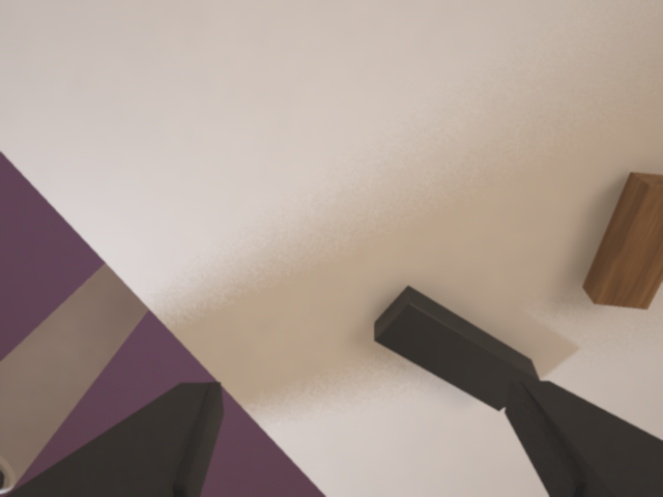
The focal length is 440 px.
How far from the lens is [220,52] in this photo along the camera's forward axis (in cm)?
22.1

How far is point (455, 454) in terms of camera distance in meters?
0.351

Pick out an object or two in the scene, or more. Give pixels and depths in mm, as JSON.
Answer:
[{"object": "block", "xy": [631, 247], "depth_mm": 229}]

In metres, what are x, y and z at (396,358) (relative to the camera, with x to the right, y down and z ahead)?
(0.045, 0.077, 0.308)

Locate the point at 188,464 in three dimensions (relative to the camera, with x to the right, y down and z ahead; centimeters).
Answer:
(-2.6, 3.9, 8.0)

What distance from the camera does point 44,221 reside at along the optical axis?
138.4 cm

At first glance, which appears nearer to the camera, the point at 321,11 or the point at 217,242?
the point at 321,11

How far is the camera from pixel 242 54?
0.220 metres

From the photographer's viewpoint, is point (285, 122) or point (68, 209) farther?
point (68, 209)

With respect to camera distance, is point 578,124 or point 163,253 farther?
point 163,253

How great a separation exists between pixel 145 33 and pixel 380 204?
15.1cm

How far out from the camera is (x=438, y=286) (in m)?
0.275

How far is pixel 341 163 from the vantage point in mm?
243

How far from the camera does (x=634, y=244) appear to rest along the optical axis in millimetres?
228

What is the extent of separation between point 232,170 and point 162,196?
4.9 cm

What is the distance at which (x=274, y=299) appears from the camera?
0.294m

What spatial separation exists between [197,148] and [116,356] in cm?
164.9

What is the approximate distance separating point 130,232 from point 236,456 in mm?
1848
